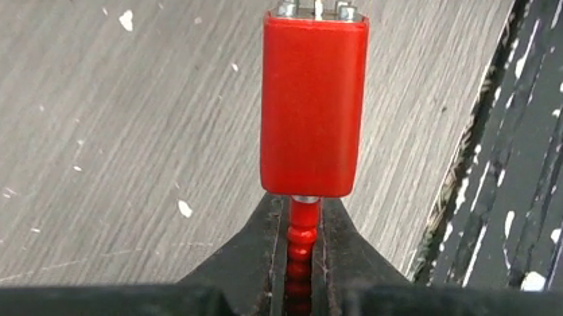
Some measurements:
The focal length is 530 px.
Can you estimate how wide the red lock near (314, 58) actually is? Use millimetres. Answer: 17 millimetres
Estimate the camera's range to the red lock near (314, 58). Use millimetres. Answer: 85 millimetres
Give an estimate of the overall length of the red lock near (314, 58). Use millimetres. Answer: 30 millimetres
